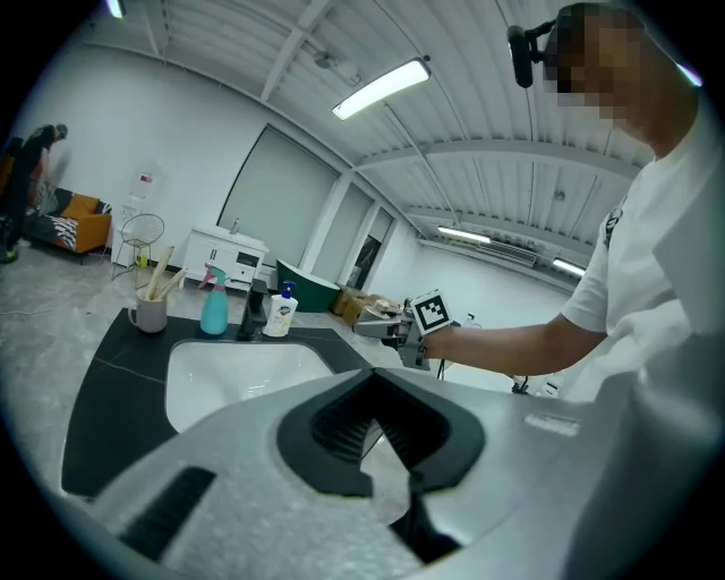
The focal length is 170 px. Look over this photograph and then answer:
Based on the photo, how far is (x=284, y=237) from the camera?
2799mm

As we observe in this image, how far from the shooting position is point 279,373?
16.16 inches

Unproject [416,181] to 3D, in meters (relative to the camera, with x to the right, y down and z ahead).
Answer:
(0.938, -1.993, 2.841)

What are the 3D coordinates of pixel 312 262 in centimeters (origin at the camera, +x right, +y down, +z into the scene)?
(-103.6, -48.8, 316.2)

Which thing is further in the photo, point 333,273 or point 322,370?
point 333,273

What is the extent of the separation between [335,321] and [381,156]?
9.609 ft

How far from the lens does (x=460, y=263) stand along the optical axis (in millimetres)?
4451

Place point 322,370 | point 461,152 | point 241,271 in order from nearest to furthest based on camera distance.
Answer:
point 322,370
point 461,152
point 241,271

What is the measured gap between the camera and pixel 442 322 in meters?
0.298

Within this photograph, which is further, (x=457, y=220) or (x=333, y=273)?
(x=333, y=273)

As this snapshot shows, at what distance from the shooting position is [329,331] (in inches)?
30.89

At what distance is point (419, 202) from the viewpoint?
11.728 feet

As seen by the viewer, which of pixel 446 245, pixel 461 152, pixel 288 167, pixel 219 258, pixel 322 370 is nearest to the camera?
pixel 322 370

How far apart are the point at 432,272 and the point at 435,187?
273.2 centimetres

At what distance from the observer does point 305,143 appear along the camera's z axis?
2.303m

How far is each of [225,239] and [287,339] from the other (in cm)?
201.5

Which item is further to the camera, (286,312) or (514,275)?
(514,275)

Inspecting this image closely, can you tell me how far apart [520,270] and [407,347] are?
4.459 meters

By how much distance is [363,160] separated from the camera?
107.64 inches

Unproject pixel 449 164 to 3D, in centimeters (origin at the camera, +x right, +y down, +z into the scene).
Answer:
(120.0, -178.5, 201.8)

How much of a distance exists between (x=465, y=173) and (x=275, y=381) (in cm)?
303.1

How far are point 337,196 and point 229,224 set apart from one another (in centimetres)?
195.1

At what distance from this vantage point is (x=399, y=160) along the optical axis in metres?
2.166
